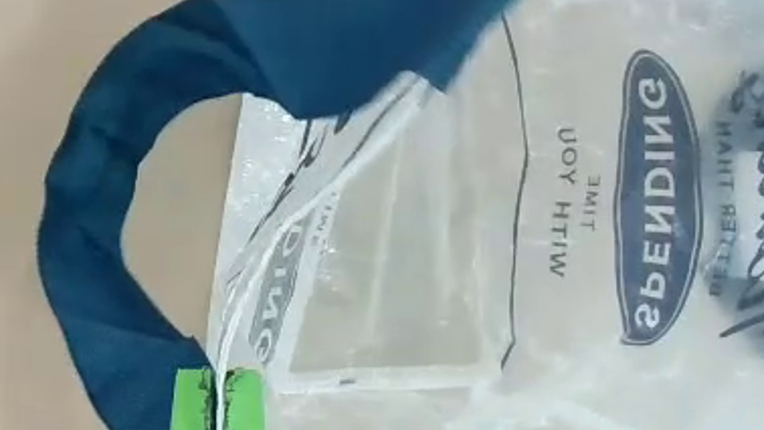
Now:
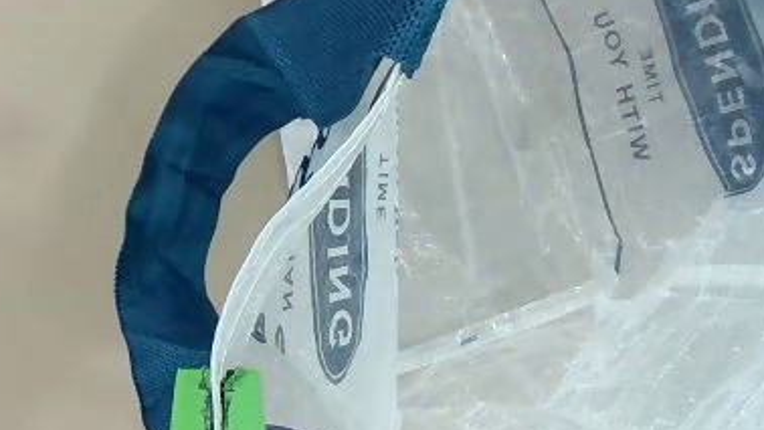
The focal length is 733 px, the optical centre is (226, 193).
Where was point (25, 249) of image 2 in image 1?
out of view
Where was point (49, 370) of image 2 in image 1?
out of view
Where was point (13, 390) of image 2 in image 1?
out of view
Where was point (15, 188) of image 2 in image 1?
out of view
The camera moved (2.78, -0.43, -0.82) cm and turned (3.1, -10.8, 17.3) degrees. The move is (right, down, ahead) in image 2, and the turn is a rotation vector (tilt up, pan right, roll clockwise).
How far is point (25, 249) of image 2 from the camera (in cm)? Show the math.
Same point in image 1: out of view, so can't triangulate
Depth ≈ 36.0 cm
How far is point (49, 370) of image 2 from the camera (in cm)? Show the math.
Same point in image 1: out of view, so can't triangulate
Depth ≈ 36.5 cm
